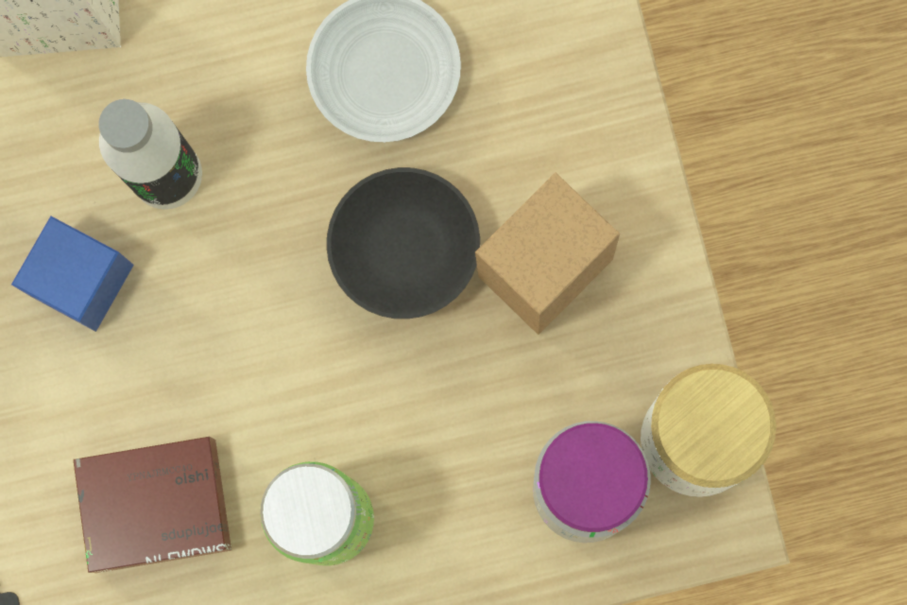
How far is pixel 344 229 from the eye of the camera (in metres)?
1.26

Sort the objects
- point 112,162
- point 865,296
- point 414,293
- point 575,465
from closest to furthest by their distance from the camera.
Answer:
point 575,465 → point 112,162 → point 414,293 → point 865,296

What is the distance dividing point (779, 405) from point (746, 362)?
5.6 centimetres

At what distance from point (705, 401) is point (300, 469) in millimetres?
242

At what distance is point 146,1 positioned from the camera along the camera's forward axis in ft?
4.28

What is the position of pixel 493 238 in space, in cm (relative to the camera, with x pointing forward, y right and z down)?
(117.6, 2.5, -3.9)

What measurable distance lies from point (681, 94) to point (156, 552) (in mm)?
1041

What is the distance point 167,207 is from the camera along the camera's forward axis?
1277mm

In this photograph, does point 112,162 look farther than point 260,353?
No

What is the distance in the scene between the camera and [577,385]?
1256mm

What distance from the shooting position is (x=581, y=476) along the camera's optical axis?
1103 mm

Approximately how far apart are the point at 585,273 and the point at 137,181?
0.28 meters

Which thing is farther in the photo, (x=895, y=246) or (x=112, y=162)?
(x=895, y=246)

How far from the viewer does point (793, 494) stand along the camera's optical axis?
201.6 cm

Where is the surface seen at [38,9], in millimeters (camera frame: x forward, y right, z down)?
(1209, -261, -184)

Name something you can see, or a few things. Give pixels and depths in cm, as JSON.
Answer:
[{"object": "cube", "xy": [73, 273], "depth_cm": 122.6}, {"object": "jar", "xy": [590, 481], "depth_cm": 110.2}]

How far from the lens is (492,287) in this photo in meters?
1.25

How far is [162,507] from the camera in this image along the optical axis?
122.6 cm
